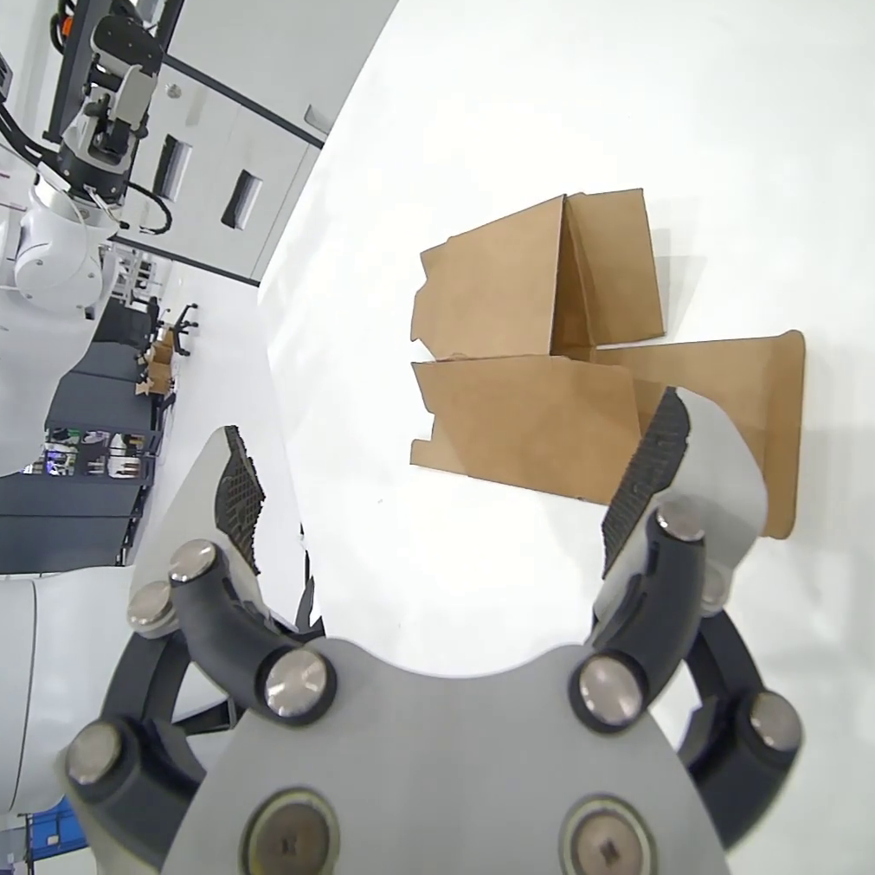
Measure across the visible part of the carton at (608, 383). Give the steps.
Actual size ~ 14.0 cm
Edge pixels: (586, 500), (643, 200)
Size in pixels = sqrt((643 - 586)**2 + (500 - 200)**2) = 305 px
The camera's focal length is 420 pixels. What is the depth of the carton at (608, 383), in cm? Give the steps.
Distance from the camera = focal length * actual size / size in pixels = 420 * 14.0 / 305 = 19.3 cm
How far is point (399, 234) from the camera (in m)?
0.39
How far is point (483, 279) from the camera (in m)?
0.22
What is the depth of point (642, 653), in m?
0.06
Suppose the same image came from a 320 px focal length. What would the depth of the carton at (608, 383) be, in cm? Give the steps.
Distance from the camera = focal length * actual size / size in pixels = 320 * 14.0 / 305 = 14.7 cm
